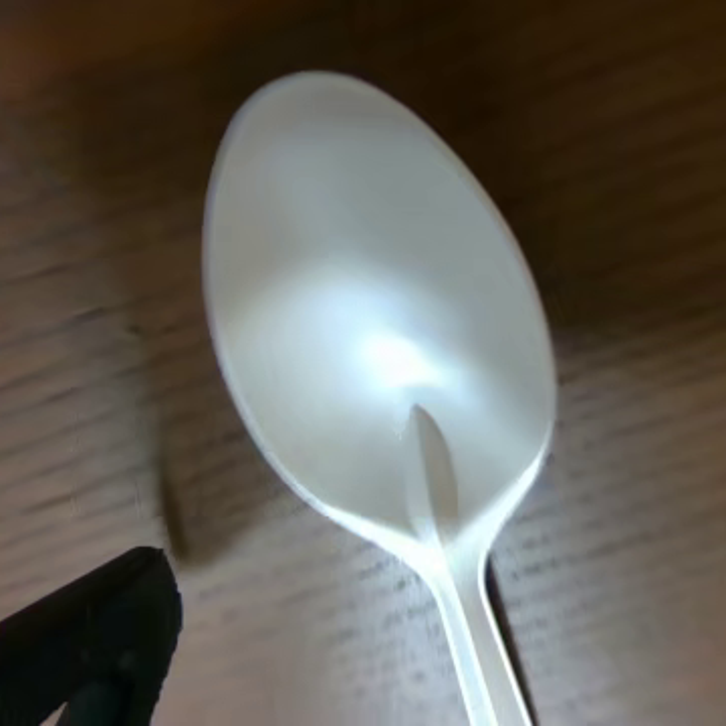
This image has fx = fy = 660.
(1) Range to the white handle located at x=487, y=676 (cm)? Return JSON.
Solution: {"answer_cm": 11.2}
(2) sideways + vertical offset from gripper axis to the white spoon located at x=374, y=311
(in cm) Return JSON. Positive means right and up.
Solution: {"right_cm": -0.9, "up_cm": 4.3}
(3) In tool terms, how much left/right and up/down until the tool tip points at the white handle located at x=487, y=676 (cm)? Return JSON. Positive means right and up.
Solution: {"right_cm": 0.6, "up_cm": -2.5}
